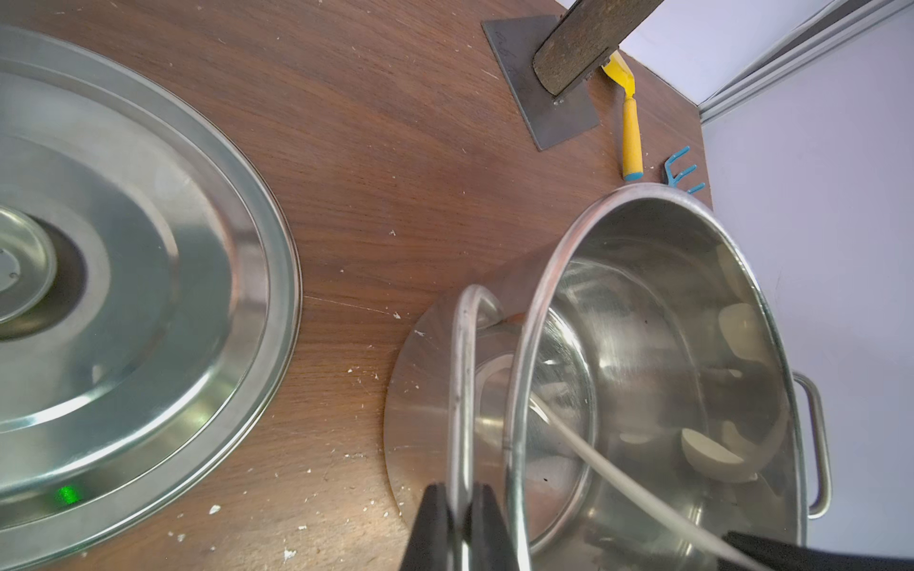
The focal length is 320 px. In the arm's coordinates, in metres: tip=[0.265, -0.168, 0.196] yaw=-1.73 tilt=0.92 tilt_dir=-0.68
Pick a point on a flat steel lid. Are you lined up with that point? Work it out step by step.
Flat steel lid: pixel (148, 296)
Spot straight below the gripper: (329, 434)
Gap right in the picture ≈ -0.112 m
Gap up in the picture ≈ 0.077 m
Picture right, in the arm's axes = (cos(yaw), sin(yaw)) = (cos(-1.73), sin(-1.73)) = (-0.159, -0.987)
Picture up, in the arm's axes = (-sin(yaw), cos(yaw)) = (0.987, -0.159)
Move = gap right * picture right + gap up * picture up = -0.112 * (-0.159, -0.987) + 0.077 * (0.987, -0.159) = (0.094, 0.098) m
Goal = tip + move = (0.265, -0.168) + (0.094, 0.098) = (0.359, -0.070) m
Distance to move = sqrt(0.094^2 + 0.098^2) = 0.136 m
Lined up (within 0.02 m)? 0.136 >= 0.02, so no
